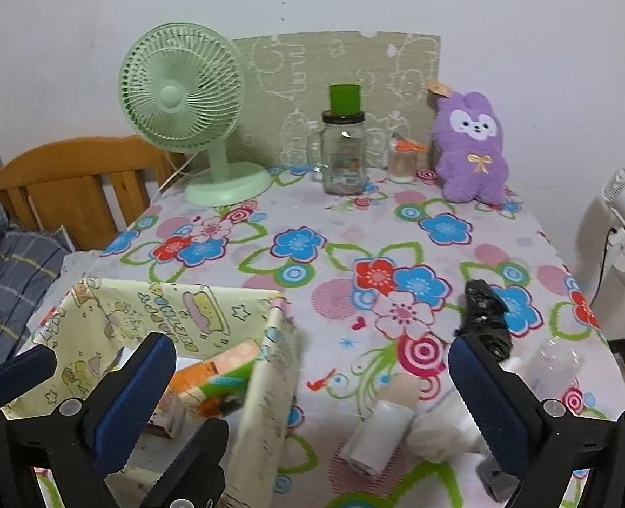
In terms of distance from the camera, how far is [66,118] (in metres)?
0.685

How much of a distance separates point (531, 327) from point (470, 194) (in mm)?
286

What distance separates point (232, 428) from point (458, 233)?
1.290 feet

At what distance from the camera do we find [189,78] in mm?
404

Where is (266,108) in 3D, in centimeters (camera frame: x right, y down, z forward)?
(-9.6, -30.1, 64.0)

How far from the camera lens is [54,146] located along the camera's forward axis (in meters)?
0.707

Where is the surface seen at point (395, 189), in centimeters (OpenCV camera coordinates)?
(15.1, -11.5, 58.3)

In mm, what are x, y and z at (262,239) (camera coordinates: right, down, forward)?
(-71, -21, 476)

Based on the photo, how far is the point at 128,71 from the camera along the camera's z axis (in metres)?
0.404

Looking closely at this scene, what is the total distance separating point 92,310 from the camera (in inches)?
10.18

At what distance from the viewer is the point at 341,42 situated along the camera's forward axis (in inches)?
21.34

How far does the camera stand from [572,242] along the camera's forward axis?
0.696 metres

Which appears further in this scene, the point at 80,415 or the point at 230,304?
the point at 230,304

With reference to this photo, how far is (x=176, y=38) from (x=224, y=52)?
0.078 m

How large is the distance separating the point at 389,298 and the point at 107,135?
0.791 m

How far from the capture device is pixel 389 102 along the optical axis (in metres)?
0.599

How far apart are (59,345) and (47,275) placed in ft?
2.410

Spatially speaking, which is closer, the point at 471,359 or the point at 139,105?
the point at 471,359

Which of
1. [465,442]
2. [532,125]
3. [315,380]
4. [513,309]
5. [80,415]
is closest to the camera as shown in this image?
[80,415]

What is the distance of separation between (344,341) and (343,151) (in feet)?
1.076

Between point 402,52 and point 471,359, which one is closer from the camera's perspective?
point 471,359

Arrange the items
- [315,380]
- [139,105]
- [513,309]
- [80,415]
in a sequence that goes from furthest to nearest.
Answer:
[139,105]
[513,309]
[315,380]
[80,415]

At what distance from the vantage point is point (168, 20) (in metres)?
0.535
